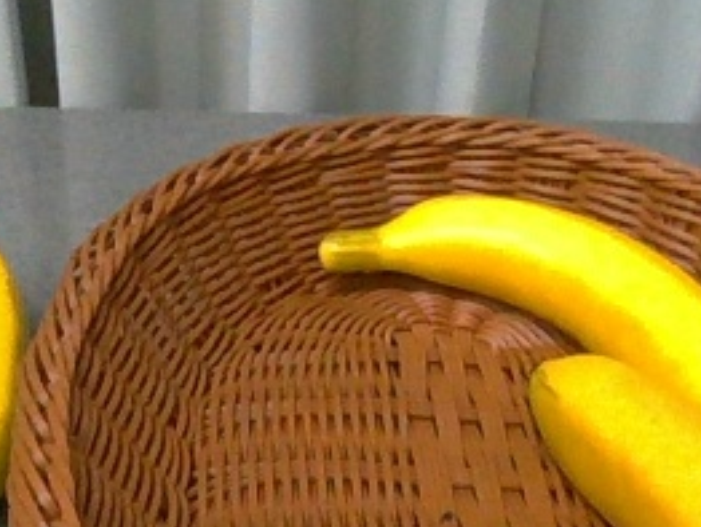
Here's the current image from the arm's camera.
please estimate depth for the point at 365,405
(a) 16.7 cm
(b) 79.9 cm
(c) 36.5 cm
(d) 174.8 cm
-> c
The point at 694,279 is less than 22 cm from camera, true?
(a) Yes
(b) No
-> b
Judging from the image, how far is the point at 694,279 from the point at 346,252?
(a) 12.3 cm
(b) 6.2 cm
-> a
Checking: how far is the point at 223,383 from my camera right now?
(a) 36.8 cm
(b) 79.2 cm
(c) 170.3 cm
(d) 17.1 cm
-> a
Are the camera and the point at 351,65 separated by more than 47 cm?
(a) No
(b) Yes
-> b
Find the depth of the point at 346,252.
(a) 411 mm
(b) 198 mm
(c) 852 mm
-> a
